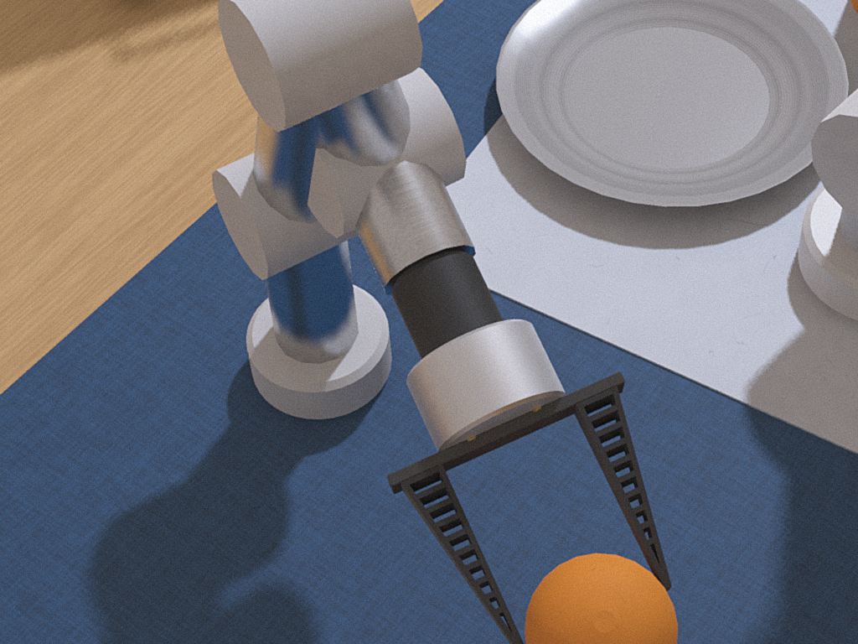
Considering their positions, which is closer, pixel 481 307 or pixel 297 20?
pixel 297 20

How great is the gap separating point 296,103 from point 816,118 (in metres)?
0.50

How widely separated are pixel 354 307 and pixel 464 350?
0.704 ft

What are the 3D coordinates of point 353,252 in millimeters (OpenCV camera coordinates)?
(-48, -44, 1156)

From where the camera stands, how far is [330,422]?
107.6cm

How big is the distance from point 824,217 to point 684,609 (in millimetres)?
271

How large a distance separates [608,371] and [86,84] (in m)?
1.24

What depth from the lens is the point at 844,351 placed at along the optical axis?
1.09m

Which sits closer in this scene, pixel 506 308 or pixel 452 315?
pixel 452 315

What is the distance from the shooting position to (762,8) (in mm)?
1253

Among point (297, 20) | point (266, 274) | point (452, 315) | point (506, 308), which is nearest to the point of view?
point (297, 20)

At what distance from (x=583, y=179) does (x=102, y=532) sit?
14.74 inches

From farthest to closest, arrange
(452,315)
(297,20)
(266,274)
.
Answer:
1. (266,274)
2. (452,315)
3. (297,20)

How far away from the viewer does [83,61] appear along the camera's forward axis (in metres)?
2.20

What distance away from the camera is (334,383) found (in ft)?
3.45

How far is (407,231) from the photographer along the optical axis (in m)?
0.87

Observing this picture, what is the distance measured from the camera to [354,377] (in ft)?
3.46

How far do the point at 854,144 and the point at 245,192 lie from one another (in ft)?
1.12

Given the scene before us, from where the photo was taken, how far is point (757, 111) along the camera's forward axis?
1.21 meters

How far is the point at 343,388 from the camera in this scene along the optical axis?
1.05 metres

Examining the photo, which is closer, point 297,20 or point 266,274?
point 297,20

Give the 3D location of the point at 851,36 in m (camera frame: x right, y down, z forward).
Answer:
(0.292, -0.197, 1.255)

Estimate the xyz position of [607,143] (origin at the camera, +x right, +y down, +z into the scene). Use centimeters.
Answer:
(11.8, -11.7, 119.7)
